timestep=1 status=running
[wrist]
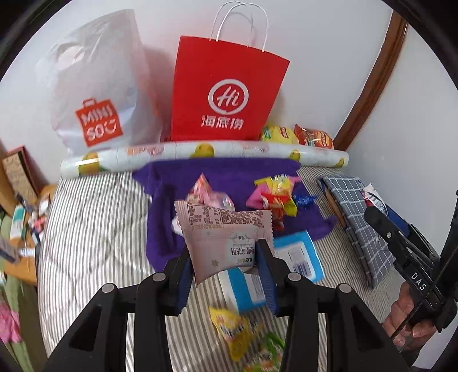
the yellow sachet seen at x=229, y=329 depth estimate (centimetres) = 17.4
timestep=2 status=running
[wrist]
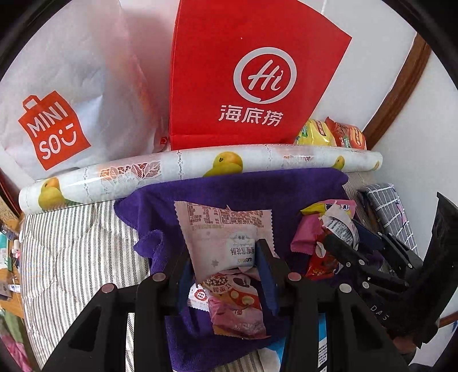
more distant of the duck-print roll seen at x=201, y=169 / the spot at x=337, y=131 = spot at x=337, y=131
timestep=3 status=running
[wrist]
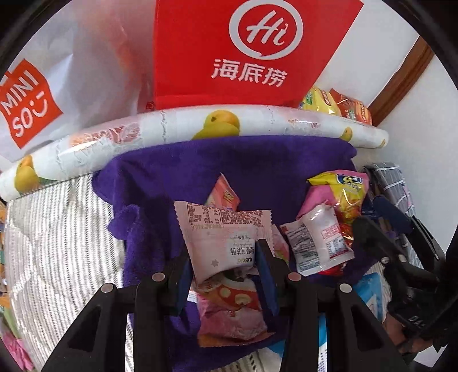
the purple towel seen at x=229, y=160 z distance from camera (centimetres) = 20.0
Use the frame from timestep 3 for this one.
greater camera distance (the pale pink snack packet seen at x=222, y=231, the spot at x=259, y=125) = spot at x=259, y=125
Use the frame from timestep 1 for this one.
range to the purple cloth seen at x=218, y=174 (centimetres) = 38.2
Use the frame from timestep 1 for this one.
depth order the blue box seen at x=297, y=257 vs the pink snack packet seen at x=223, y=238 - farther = blue box
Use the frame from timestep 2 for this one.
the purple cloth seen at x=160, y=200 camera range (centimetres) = 20.0
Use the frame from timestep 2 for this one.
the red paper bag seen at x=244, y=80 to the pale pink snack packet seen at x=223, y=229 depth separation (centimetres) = 6.7
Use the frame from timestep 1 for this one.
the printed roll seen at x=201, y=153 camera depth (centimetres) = 35.5
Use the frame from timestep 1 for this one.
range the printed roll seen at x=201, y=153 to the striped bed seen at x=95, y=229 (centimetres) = 26.0
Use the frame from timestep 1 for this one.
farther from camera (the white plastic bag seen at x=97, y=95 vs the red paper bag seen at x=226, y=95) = red paper bag
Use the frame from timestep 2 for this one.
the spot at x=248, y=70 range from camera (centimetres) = 16.4
